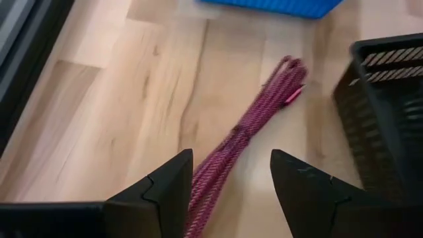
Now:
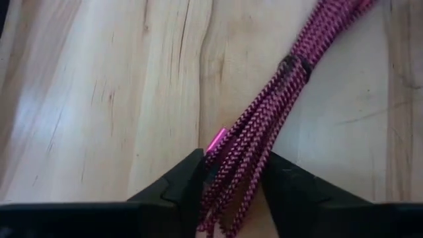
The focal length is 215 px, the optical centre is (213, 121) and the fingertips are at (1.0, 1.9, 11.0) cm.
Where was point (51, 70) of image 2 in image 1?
[68, 118]
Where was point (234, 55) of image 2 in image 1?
[205, 122]
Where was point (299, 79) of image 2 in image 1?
[242, 142]
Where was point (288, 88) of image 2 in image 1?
[234, 147]
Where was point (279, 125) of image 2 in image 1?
[224, 173]
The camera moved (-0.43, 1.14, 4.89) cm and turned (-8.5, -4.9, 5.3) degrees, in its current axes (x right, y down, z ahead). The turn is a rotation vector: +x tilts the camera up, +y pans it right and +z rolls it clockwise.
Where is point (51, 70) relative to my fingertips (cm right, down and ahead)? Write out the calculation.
In image 1: (68, 118)
Lens distortion: small
With the camera's turn undone = (68, 118) rotated by (8.5, 4.9, -5.3) degrees = (91, 99)
Disparity in x = 91 - 51 = 40 px
Pixels from centre = 91 - 213 = -122 px
Depth = (focal length · move right - pixels from centre · move ahead) / disparity = (215 · (-0.43) - (-122) · 4.89) / 40 = (-92.45 - (-596.58)) / 40 = 504.13 / 40 = 12.6 cm
Right of the camera = (x - centre x) · depth / focal length = (51 - 213) · 12.6 / 215 = -9.5 cm
Down from the camera = (y - centre y) · depth / focal length = (70 - 121) · 12.6 / 215 = -3.0 cm
From the fingertips = (right, down, depth) - fingertips = (-9.5, -3.0, 12.6) - (1.0, 1.9, 11.0) = (-10.5, -4.9, 1.6) cm
Is that point where the fingertips would close? no
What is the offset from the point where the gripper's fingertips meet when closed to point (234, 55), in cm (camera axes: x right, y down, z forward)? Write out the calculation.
In image 1: (205, 122)
Lens distortion: small
With the camera's turn undone = (205, 122) rotated by (8.5, 4.9, -5.3) degrees = (222, 90)
Disparity in y = 90 - 55 = 35 px
Pixels from centre = 90 - 121 = -31 px
Depth = (focal length · move down - pixels from centre · move ahead) / disparity = (215 · 1.14 - (-31) · 4.89) / 35 = (245.1 - (-151.59)) / 35 = 396.69 / 35 = 11.3 cm
Right of the camera = (x - centre x) · depth / focal length = (234 - 213) · 11.3 / 215 = 1.1 cm
Down from the camera = (y - centre y) · depth / focal length = (55 - 121) · 11.3 / 215 = -3.5 cm
From the fingertips = (right, down, depth) - fingertips = (1.1, -3.5, 11.3) - (1.0, 1.9, 11.0) = (0.1, -5.4, 0.3) cm
Is that point where the fingertips would close? no
